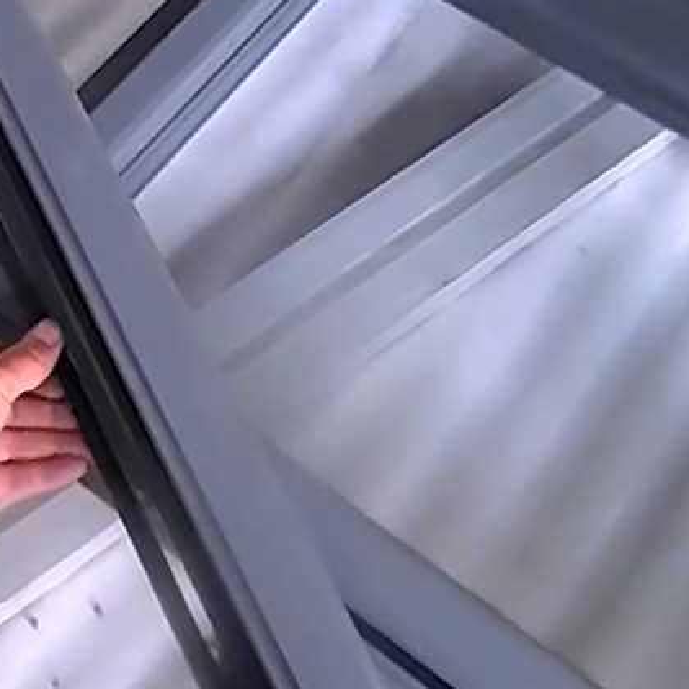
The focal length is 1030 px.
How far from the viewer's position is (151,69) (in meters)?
0.605

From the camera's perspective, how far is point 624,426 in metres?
0.873

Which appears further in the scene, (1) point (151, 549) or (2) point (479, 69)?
(2) point (479, 69)

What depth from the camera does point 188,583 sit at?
1.610 ft

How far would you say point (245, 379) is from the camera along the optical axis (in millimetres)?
774

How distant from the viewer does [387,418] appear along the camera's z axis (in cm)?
81.7

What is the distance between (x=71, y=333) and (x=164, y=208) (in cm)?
40.3

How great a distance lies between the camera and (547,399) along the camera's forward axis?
87.1 cm

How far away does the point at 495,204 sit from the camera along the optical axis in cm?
86.7

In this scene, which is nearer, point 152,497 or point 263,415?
point 152,497

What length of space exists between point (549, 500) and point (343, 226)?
267 millimetres

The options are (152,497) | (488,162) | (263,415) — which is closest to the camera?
(152,497)

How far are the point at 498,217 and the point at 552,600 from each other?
30.1 cm

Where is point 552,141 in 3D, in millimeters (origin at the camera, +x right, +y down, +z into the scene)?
(169, -169, 903)

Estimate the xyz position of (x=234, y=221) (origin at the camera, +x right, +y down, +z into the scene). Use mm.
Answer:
(-95, -104, 874)

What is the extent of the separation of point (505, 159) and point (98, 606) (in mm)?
487

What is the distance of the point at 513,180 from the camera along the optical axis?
2.886 feet

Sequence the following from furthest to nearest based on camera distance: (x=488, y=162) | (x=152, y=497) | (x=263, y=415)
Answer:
(x=488, y=162)
(x=263, y=415)
(x=152, y=497)

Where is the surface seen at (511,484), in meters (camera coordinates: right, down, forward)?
(0.127, 0.109, 0.828)

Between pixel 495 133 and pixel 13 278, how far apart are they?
48.0 centimetres

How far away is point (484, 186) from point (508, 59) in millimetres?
165

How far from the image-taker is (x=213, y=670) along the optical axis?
0.481 m

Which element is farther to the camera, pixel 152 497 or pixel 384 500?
pixel 384 500
